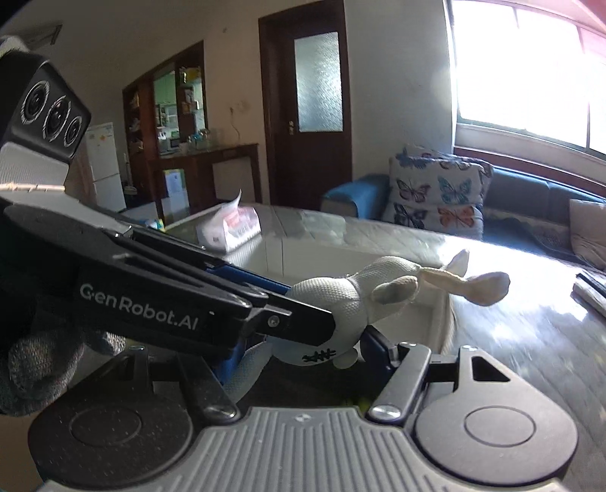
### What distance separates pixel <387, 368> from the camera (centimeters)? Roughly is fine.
I'd estimate 9 centimeters.

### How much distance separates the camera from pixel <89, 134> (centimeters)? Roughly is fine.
Roughly 288 centimeters.

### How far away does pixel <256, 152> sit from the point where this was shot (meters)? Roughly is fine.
The depth is 2.56 meters.

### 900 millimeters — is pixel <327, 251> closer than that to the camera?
yes

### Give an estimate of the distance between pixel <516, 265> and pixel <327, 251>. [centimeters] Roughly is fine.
It's about 39 centimeters.

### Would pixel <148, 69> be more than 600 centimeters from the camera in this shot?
no

